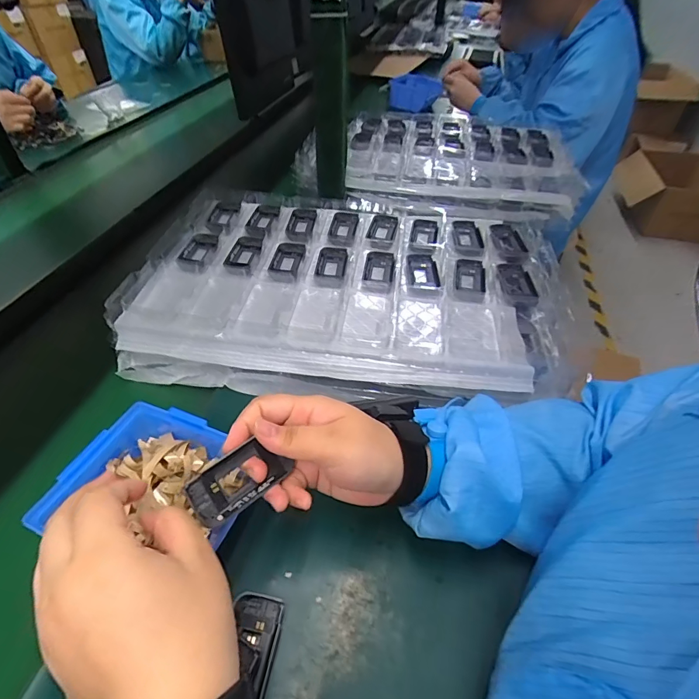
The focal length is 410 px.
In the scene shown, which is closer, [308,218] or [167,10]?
[308,218]

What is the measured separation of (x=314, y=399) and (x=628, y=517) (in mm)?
214

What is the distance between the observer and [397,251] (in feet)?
1.779

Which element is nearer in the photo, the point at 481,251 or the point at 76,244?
the point at 481,251

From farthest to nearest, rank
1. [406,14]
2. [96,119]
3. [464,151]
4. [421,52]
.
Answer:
[406,14], [421,52], [96,119], [464,151]

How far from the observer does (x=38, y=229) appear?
86.8cm

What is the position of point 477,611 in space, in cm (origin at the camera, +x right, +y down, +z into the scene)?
(10.3, 21.0, 32.5)

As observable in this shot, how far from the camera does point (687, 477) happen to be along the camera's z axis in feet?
0.751

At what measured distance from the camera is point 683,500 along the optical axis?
225 mm

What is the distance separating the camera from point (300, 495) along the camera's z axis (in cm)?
29.3

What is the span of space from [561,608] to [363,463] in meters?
0.146

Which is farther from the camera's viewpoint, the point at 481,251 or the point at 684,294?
the point at 684,294

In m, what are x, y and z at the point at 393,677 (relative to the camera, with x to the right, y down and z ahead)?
(0.031, 0.236, 0.293)

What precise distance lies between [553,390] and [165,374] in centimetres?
42.6

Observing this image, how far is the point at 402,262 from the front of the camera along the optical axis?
0.521m

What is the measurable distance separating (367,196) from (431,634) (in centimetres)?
66.8

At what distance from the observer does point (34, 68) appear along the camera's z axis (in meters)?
1.174

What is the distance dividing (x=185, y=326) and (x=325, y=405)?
0.217m

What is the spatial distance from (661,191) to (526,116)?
130.6cm

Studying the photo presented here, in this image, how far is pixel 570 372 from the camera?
413mm

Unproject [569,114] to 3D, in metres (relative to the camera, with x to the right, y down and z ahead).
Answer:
(0.463, -0.495, 0.856)

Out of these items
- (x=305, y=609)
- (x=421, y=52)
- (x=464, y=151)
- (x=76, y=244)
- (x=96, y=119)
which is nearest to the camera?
(x=305, y=609)

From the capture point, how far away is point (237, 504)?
281 millimetres
